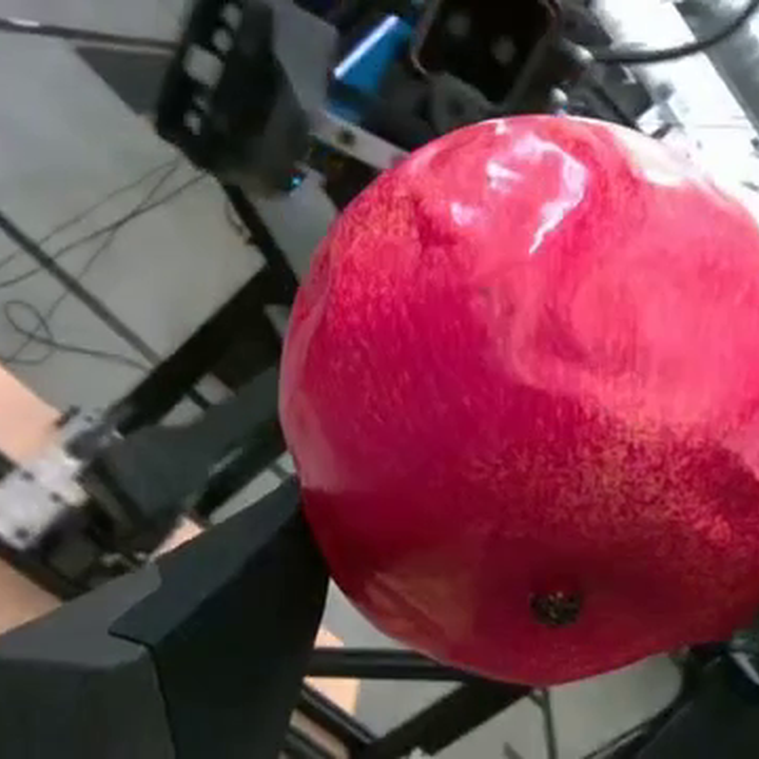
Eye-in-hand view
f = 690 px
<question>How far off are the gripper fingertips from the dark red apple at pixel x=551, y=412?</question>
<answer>4.0 cm.</answer>
